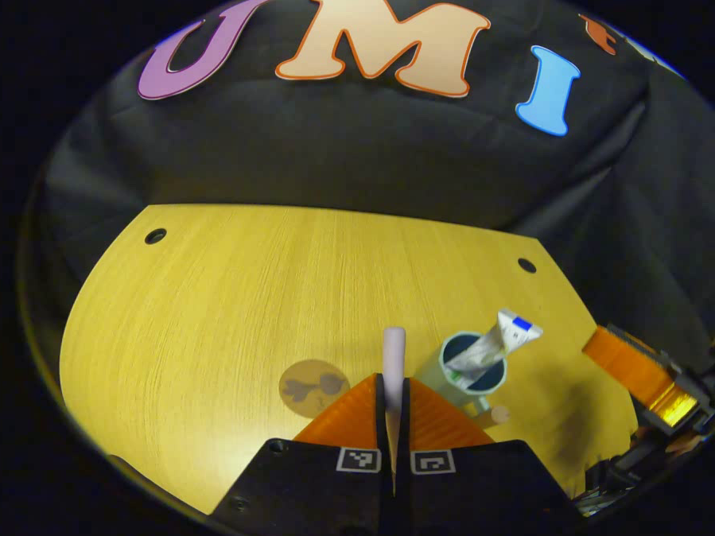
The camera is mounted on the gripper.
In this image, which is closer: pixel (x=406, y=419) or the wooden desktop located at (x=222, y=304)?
pixel (x=406, y=419)
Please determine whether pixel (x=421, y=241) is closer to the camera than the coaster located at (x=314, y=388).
no
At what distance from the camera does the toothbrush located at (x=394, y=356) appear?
13.0cm
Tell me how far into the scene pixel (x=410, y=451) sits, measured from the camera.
6.5cm
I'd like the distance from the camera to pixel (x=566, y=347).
34.3cm
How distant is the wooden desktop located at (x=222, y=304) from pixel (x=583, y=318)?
75.8cm
